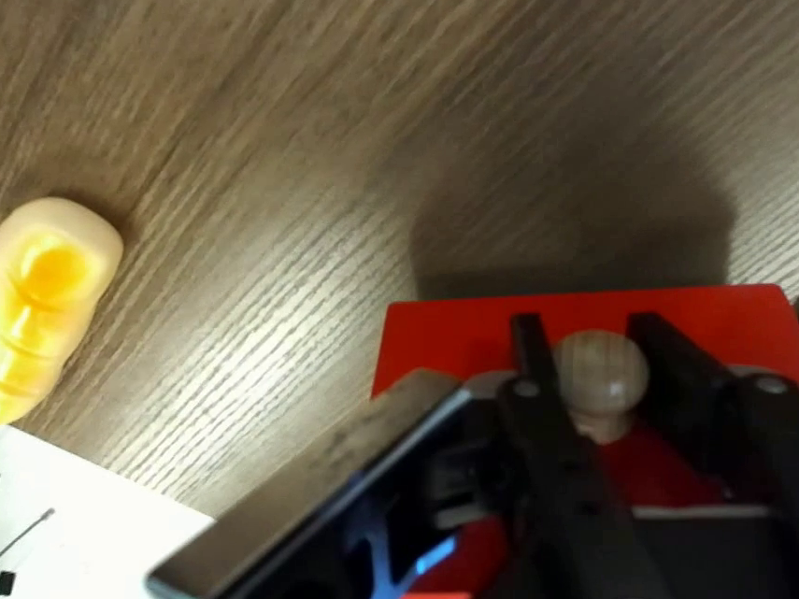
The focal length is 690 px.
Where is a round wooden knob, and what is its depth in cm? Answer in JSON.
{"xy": [597, 354], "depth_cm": 15.7}
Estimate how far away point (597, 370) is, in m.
0.15
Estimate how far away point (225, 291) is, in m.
0.24
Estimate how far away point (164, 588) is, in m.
0.08
